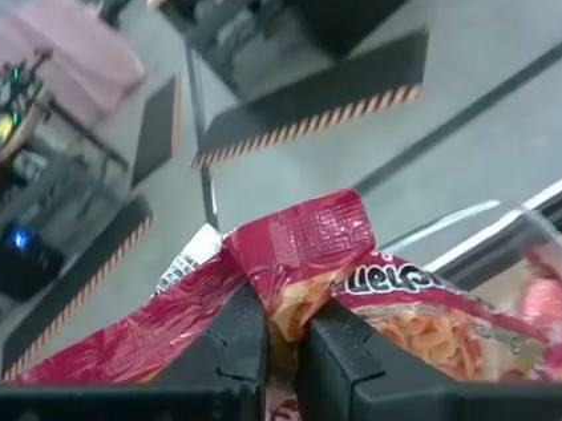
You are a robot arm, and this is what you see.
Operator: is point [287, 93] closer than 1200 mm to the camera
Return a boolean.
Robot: false
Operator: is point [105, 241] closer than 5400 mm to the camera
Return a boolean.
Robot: true
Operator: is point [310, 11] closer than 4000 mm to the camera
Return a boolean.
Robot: true
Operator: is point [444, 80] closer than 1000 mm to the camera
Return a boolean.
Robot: false
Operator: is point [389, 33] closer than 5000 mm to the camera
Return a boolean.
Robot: true
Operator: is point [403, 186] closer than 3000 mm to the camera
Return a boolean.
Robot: true
